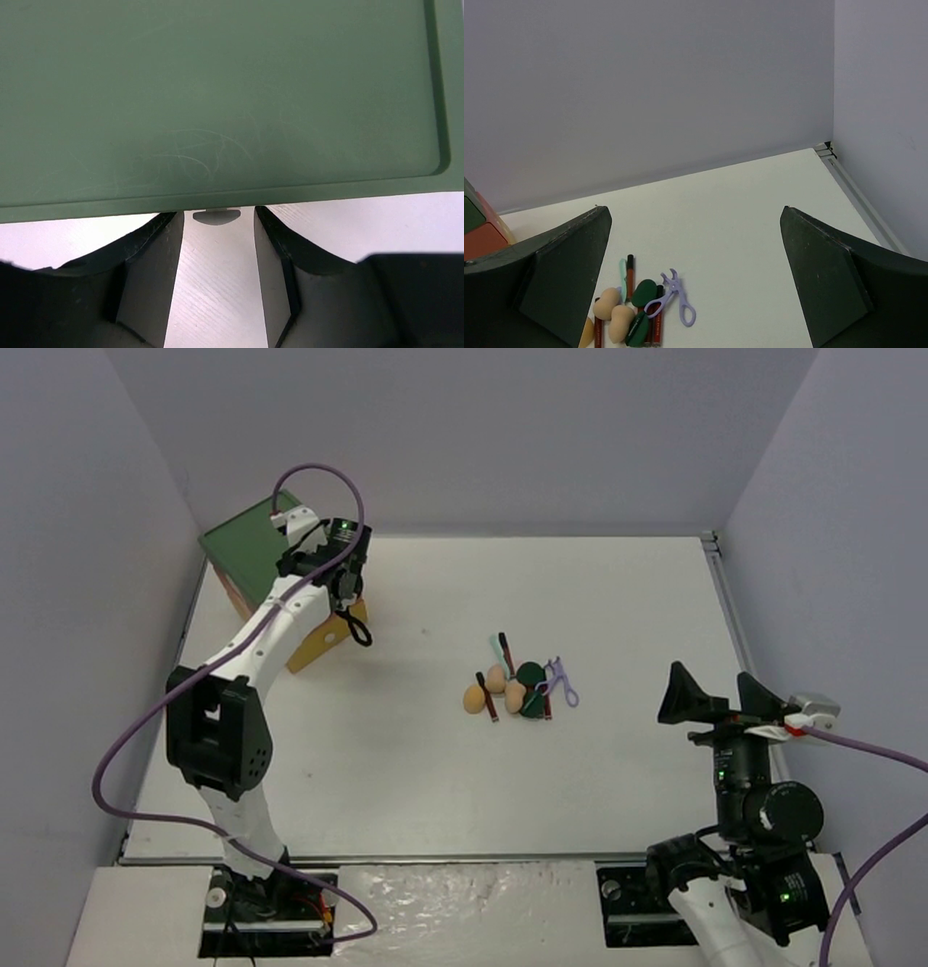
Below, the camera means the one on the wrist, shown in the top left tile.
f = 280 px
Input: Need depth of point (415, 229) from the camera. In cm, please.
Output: The camera is 30.1 cm from point (415, 229).
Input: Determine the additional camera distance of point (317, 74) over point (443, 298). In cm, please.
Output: 6.5 cm behind.
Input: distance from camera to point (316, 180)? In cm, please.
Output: Somewhere near 9.3 cm.
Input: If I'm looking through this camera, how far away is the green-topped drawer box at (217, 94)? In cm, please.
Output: About 9.7 cm from the camera.
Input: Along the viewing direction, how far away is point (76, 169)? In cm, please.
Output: It's 9.7 cm away.
